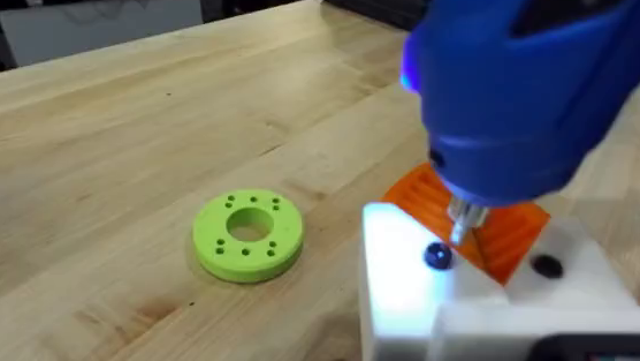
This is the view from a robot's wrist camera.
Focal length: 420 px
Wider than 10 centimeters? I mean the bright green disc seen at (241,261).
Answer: nope
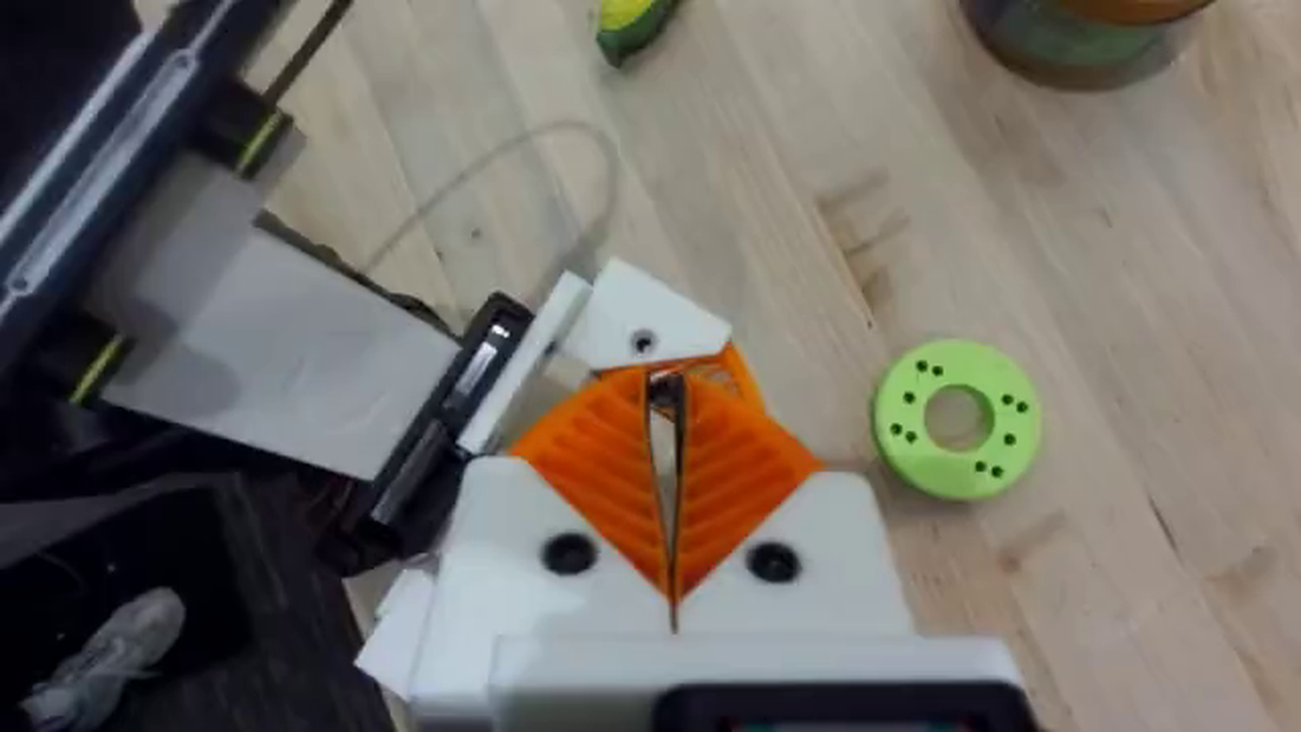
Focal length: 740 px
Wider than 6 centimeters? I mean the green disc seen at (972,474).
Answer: yep
